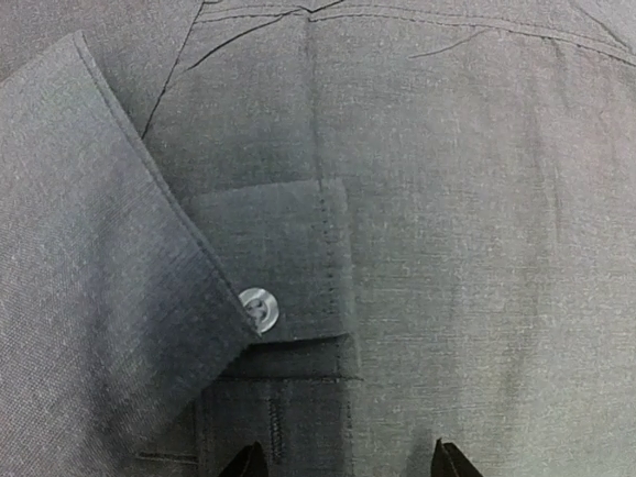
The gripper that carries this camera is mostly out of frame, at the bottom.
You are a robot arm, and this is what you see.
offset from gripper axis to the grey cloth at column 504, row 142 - right: 5.6 cm, up: 7.9 cm
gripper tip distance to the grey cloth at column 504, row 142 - 11.7 cm
